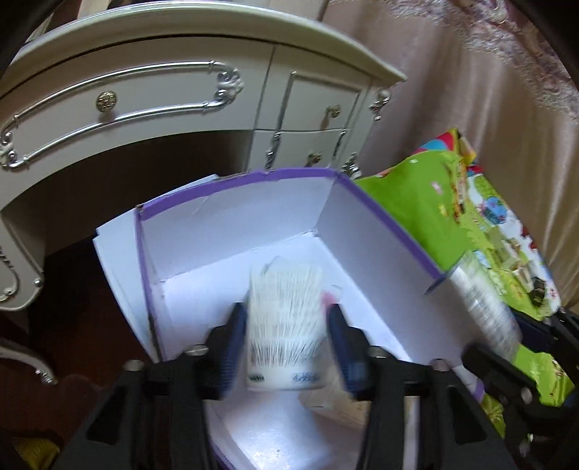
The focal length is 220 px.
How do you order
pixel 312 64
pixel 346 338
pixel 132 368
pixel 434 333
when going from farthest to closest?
pixel 312 64
pixel 434 333
pixel 346 338
pixel 132 368

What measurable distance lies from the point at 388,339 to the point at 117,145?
0.45 metres

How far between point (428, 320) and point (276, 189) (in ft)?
0.77

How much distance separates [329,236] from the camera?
0.32 metres

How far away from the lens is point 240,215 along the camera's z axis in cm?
24.4

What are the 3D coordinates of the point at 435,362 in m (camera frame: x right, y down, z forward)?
(0.058, 0.043, 0.064)

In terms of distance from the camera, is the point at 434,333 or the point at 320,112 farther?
the point at 320,112

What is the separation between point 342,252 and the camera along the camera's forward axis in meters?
0.31

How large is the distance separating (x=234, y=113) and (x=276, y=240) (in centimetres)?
20.1

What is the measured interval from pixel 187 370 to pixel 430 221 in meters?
0.27

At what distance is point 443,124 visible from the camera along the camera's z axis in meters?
0.46

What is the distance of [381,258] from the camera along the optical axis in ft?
0.83

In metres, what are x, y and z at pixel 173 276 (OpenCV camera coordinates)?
(-0.134, 0.031, 0.242)

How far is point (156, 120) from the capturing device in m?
0.23

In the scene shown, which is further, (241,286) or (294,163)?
(294,163)

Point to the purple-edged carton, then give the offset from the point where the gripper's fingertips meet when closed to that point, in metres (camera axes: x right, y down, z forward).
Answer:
(235,184), offset (-0.050, -0.100, 0.084)

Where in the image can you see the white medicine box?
(284, 336)

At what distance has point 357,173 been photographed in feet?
1.93

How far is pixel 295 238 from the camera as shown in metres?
0.33
